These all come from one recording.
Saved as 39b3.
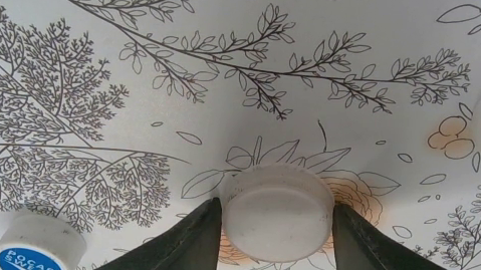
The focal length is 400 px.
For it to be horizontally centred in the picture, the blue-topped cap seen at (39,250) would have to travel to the right.
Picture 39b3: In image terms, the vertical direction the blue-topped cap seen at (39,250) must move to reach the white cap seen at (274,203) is up.
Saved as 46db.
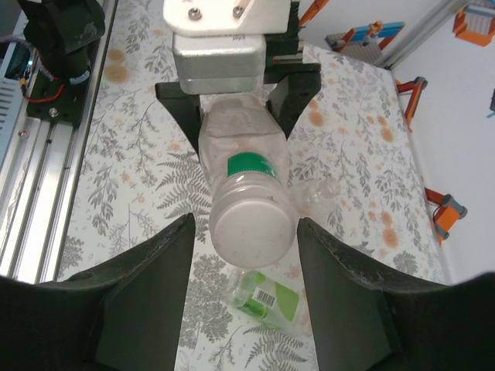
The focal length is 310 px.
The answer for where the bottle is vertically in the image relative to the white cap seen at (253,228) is up.
